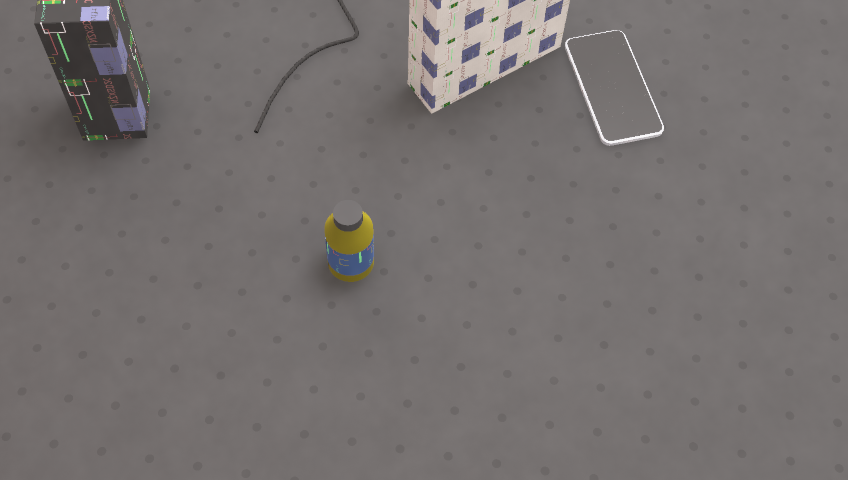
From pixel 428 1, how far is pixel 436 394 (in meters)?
0.408

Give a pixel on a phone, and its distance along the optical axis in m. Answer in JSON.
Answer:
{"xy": [613, 88], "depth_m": 1.341}

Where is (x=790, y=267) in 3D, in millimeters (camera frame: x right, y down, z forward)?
(403, 30, 1238)

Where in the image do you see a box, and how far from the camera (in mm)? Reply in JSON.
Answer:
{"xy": [96, 66], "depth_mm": 1179}

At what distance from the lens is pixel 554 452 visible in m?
1.127

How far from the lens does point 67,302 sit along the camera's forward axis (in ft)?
3.916

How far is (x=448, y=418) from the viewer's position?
1.142 metres

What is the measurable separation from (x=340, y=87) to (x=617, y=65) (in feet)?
1.099

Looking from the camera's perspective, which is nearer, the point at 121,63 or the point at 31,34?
the point at 121,63

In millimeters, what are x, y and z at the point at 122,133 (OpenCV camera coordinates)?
(-345, -122, 1287)

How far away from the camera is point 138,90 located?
1.259 meters

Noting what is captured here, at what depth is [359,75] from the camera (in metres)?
1.351

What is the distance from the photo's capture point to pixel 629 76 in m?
1.351

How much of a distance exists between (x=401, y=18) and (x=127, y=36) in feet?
1.146

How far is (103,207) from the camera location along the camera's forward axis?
4.107 feet

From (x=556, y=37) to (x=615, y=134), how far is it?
0.474ft

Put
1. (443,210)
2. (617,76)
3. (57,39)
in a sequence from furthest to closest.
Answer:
(617,76) → (443,210) → (57,39)

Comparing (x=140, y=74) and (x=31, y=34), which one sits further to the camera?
(x=31, y=34)

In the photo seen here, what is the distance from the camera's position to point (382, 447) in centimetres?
112.5
